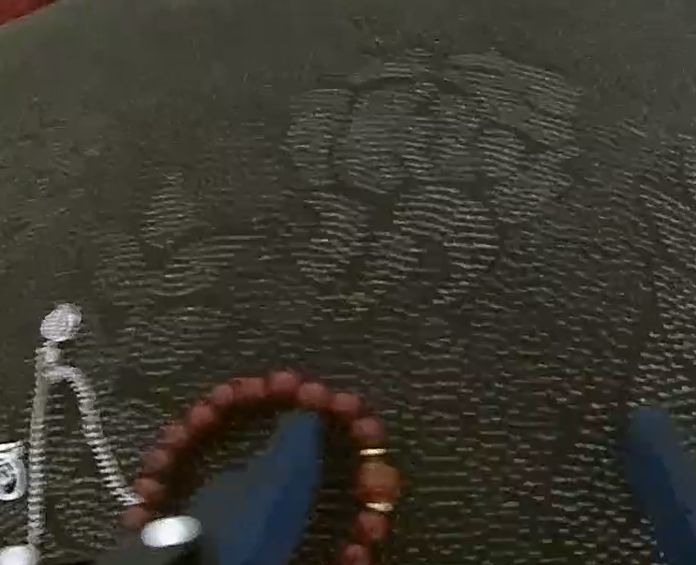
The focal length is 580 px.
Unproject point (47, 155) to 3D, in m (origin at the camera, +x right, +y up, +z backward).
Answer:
(-0.121, 0.048, -0.201)

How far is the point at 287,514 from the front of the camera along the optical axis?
0.301 ft

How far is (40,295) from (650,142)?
194mm

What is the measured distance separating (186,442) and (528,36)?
6.62 inches

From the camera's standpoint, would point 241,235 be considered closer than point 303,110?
Yes

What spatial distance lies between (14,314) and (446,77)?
16.1cm

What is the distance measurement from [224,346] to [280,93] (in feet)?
0.301

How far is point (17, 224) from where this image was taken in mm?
185

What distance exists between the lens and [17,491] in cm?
13.4

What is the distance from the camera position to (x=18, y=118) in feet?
0.728

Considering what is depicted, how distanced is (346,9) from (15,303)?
0.161m

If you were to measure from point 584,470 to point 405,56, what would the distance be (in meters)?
0.144

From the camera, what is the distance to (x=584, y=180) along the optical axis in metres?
0.147

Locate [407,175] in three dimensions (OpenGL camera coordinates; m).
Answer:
(0.016, 0.030, -0.159)

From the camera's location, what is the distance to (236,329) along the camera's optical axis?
0.144 metres

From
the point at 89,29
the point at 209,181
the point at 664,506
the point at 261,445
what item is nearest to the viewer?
the point at 664,506

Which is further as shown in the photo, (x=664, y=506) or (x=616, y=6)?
(x=616, y=6)

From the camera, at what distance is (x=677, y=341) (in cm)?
11.8

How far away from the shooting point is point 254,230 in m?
0.159

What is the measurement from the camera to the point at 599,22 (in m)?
0.182

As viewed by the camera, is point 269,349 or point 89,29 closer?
point 269,349

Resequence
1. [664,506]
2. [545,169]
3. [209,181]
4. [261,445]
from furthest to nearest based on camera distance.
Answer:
[209,181], [545,169], [261,445], [664,506]

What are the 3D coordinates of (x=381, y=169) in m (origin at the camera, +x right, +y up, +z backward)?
(0.009, 0.032, -0.161)
